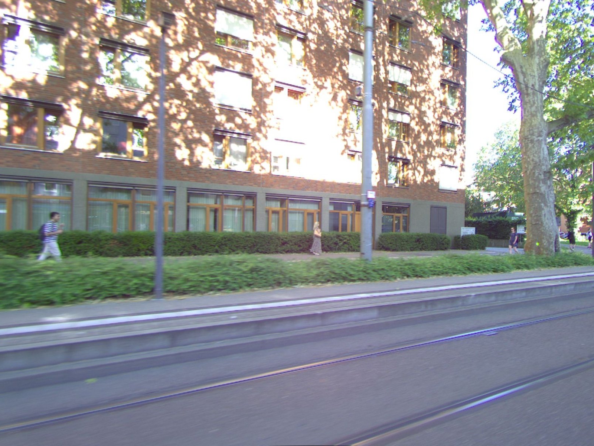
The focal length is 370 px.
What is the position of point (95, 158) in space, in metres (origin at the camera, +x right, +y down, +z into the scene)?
(-8.68, -2.67, 16.32)

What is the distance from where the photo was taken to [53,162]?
15622 mm

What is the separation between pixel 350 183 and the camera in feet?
74.5

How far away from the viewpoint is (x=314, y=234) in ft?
60.2

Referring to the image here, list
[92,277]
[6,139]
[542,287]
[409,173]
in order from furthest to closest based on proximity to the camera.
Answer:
1. [409,173]
2. [6,139]
3. [542,287]
4. [92,277]

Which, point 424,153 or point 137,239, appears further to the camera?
point 424,153

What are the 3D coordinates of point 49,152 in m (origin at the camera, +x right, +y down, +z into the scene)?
(-10.12, -2.78, 15.56)

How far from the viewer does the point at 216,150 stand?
63.7ft

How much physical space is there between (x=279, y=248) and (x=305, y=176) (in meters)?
4.84

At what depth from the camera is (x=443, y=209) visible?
26687 millimetres

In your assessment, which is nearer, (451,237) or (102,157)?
(102,157)

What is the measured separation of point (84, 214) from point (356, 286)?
1366cm

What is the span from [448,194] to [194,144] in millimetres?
18709

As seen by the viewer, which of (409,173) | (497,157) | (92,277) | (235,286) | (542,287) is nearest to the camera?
(92,277)

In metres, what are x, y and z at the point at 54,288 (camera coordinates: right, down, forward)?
(-3.72, 0.97, 5.84)

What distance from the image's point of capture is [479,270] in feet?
33.3

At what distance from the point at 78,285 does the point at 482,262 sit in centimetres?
1012

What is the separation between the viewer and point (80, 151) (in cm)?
1607

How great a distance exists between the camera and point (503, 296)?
7.10m

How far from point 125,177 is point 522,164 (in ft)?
54.4

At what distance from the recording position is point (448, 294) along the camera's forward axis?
637cm

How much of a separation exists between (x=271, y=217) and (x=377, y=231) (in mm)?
7262

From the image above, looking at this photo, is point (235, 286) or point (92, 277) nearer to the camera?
point (92, 277)
